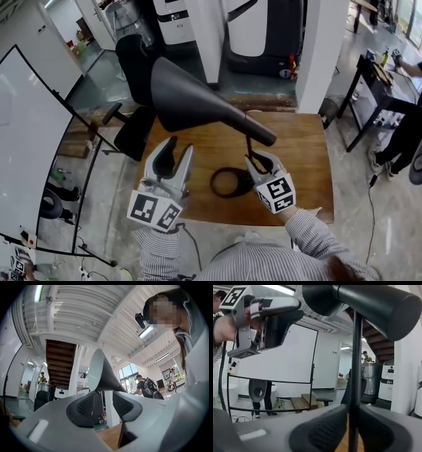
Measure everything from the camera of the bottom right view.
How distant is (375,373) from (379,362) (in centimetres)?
114.5

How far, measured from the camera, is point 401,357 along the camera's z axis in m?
0.73

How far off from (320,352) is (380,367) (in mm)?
2270

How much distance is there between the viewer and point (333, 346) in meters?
3.76

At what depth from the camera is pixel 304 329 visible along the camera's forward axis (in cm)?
148.4

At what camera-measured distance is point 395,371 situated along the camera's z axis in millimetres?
802

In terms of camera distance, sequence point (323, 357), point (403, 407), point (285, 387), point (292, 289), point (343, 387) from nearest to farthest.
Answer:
point (403, 407) → point (292, 289) → point (285, 387) → point (323, 357) → point (343, 387)

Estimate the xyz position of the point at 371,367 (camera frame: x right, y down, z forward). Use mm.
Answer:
(1306, -4, 2019)

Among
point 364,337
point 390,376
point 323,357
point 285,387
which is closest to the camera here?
point 390,376

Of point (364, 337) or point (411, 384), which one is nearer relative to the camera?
point (411, 384)

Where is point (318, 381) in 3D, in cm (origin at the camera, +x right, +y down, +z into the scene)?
(2.7, 47.3, 359.7)

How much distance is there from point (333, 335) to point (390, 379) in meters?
2.99

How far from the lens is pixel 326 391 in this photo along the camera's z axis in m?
3.74

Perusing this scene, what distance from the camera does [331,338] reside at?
12.225ft

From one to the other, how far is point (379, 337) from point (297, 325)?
7.031 feet

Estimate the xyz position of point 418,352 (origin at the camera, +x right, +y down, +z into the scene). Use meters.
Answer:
(2.092, -0.304, 1.162)

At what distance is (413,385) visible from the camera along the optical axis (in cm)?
96.5

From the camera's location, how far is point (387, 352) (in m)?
2.23

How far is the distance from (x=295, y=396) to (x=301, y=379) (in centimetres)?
191.2

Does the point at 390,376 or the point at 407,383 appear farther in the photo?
the point at 390,376

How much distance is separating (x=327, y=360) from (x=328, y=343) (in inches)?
27.60

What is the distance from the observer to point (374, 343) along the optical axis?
2.42m

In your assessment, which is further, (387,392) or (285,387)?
(285,387)
